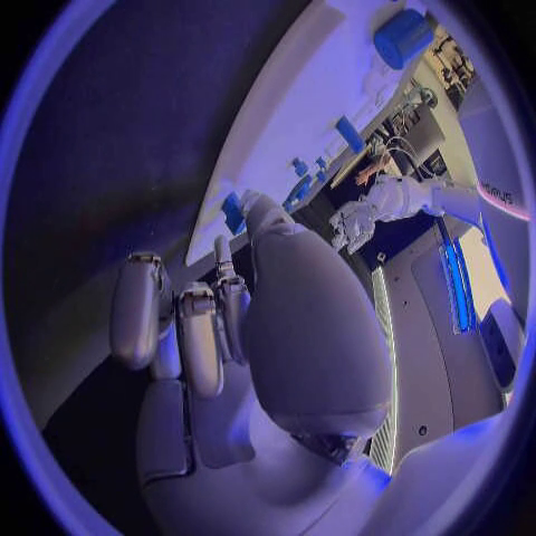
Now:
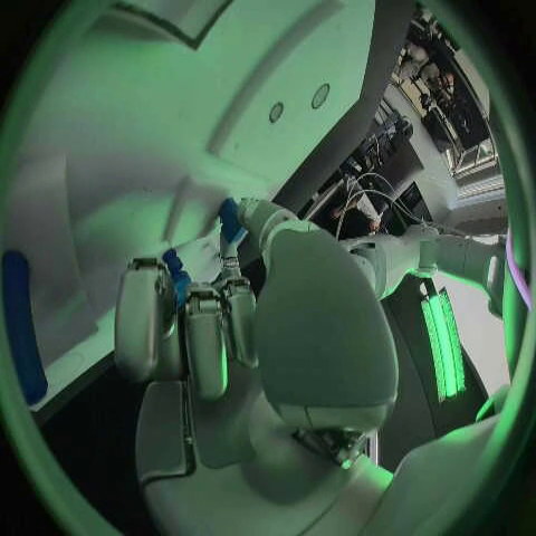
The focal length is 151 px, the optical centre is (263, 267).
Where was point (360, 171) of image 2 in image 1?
[387, 136]
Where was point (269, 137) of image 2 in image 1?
[363, 119]
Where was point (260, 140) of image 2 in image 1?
[361, 120]
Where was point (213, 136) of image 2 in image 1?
[355, 117]
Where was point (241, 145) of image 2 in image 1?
[358, 121]
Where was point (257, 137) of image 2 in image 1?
[362, 119]
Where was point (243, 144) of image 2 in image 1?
[359, 121]
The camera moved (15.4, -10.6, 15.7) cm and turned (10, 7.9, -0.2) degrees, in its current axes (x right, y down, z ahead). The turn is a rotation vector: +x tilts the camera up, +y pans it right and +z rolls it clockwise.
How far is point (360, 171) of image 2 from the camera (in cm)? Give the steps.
In image 1: (387, 136)
Lens distortion: too large to triangulate
Estimated depth ≈ 51.8 cm
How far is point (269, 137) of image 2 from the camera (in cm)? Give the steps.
In image 1: (363, 119)
Lens distortion: too large to triangulate
Estimated depth ≈ 9.7 cm
